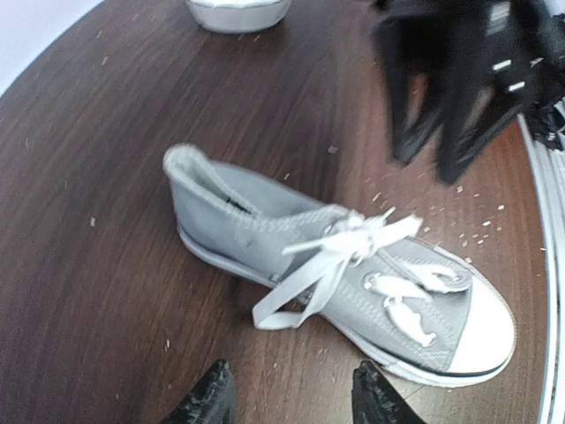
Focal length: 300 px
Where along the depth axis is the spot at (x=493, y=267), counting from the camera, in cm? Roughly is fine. 22 cm
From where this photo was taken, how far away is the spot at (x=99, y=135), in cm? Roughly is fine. 23 cm
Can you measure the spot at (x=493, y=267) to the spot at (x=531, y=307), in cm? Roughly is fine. 6 cm
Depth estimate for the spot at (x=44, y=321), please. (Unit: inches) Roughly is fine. 6 in
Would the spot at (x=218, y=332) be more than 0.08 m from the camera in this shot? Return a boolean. true
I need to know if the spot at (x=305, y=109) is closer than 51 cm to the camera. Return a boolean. true
